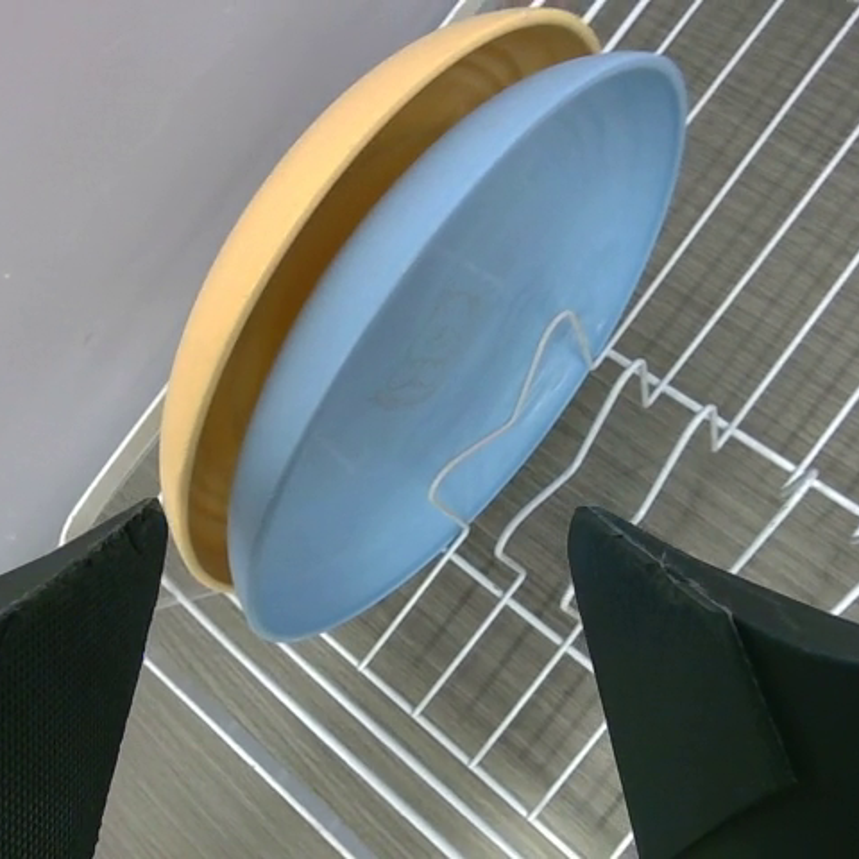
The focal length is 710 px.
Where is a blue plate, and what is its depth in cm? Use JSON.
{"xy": [525, 219], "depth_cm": 20.4}
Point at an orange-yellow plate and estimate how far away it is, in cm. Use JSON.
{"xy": [371, 135], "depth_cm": 13.4}
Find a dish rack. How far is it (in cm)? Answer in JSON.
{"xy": [765, 412], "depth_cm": 29.5}
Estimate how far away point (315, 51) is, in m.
0.310
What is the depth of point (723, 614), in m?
0.085
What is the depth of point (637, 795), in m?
0.111
